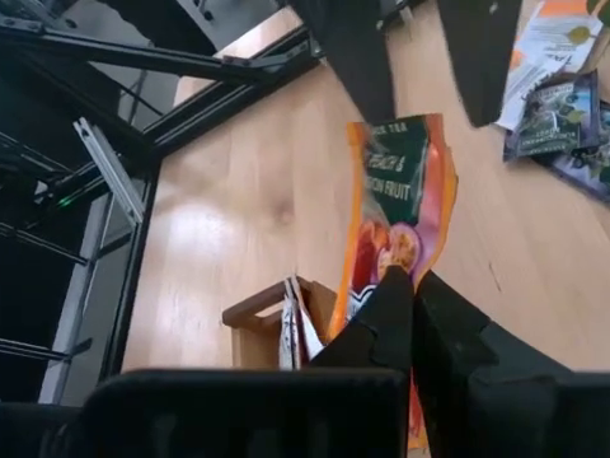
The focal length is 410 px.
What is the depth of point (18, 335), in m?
1.957
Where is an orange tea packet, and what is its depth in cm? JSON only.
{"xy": [406, 180], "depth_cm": 11.0}
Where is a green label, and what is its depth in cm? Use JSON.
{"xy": [397, 148], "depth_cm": 11.4}
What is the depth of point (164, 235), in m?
0.510
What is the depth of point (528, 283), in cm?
26.7
